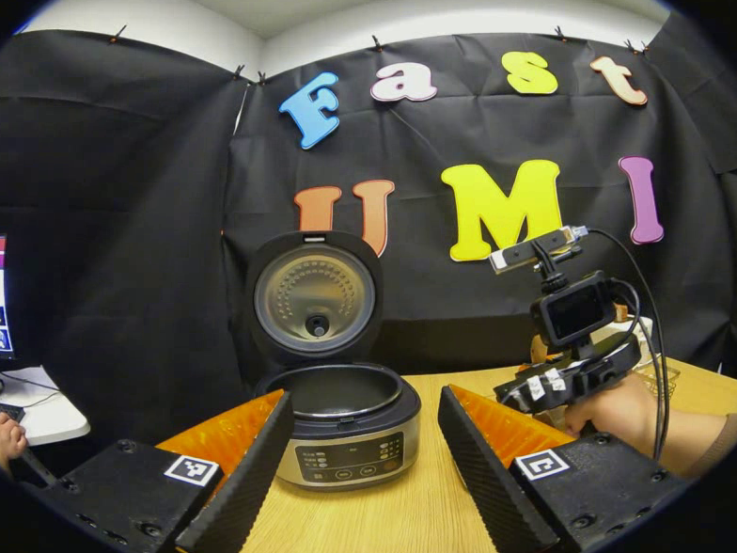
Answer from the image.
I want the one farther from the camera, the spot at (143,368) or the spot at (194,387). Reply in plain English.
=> The spot at (194,387) is further away.
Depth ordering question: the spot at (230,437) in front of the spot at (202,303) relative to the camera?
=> Yep
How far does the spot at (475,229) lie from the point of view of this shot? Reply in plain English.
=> 0.721 meters from the camera.
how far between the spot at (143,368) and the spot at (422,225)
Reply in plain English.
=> The distance is about 0.937 meters.
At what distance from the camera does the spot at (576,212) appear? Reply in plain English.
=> Maybe 0.608 meters.
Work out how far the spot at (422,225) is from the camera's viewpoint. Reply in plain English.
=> 0.778 meters from the camera.
